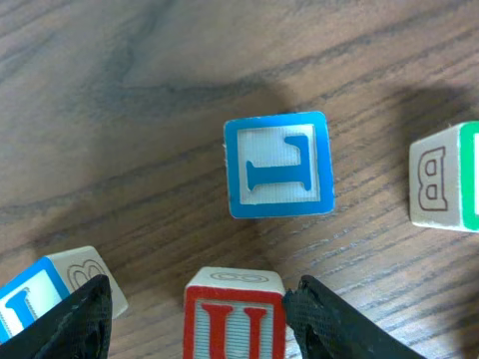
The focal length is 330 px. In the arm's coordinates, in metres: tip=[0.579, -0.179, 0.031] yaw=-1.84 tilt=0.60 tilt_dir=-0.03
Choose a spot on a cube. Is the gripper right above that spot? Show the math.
Cube: at (462, 173)
Where the gripper would land: (196, 294)
Error right in the image ≈ 0.073 m
Error up in the image ≈ 0.035 m
Image right, in the arm's axes = (cos(yaw), sin(yaw)) = (cos(-1.84), sin(-1.84)) = (-0.266, -0.964)
Image up, in the arm's axes = (-sin(yaw), cos(yaw)) = (0.964, -0.266)
Move = error right * image right + error up * image up = 0.073 * (-0.266, -0.964) + 0.035 * (0.964, -0.266) = (0.014, -0.080) m
Target = tip + move = (0.579, -0.179) + (0.014, -0.080) = (0.593, -0.259) m
Length of the move = sqrt(0.014^2 + (-0.080)^2) = 0.081 m
Lined up (within 0.02 m)? 0.081 >= 0.02, so no
